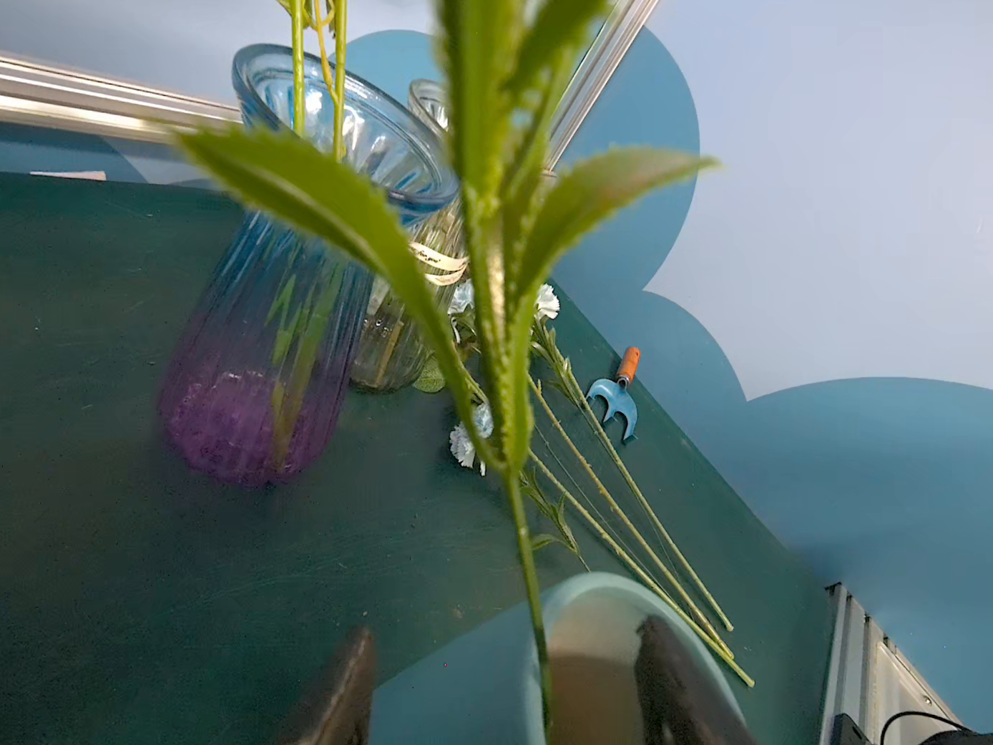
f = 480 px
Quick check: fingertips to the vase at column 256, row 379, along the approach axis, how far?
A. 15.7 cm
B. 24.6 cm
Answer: A.
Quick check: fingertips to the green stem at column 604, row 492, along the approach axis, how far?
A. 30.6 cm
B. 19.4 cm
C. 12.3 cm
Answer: A.
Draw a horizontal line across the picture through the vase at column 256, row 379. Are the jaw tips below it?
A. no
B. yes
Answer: B.
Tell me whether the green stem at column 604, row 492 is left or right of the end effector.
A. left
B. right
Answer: B.
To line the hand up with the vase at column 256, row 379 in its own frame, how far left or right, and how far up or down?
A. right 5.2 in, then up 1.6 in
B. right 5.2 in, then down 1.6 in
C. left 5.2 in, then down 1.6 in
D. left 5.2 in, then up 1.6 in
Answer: C.
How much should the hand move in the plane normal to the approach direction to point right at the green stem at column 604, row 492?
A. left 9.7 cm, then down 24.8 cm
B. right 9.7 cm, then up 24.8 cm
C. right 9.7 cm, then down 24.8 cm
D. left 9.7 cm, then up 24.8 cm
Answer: C.
